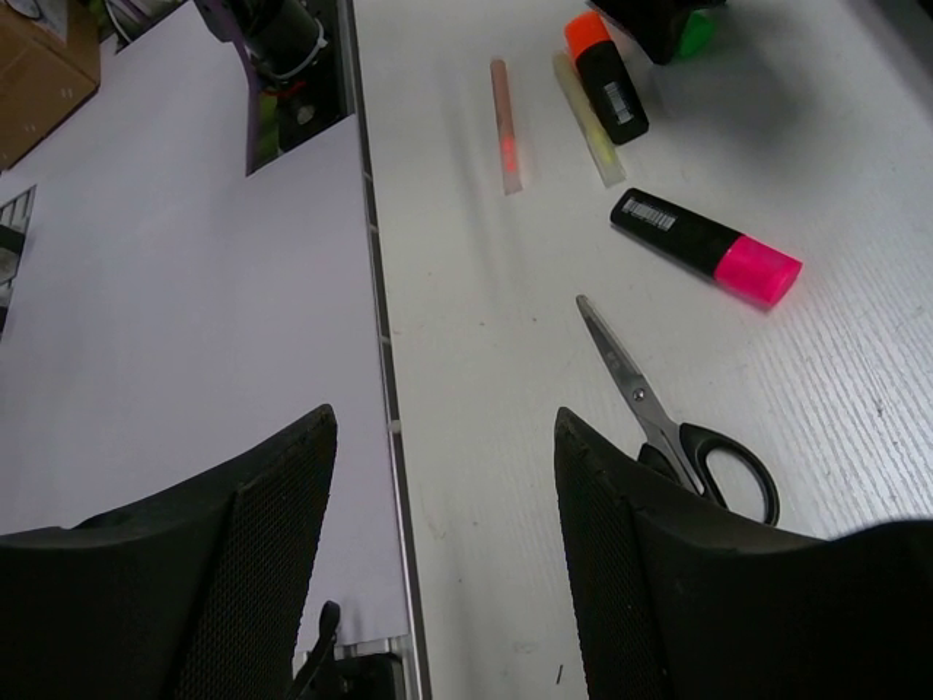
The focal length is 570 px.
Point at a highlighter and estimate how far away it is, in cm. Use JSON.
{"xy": [726, 255], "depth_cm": 29.1}
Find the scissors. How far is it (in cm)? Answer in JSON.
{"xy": [675, 451], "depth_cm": 28.2}
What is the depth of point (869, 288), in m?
0.271
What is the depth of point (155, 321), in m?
0.525
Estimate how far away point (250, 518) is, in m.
0.091
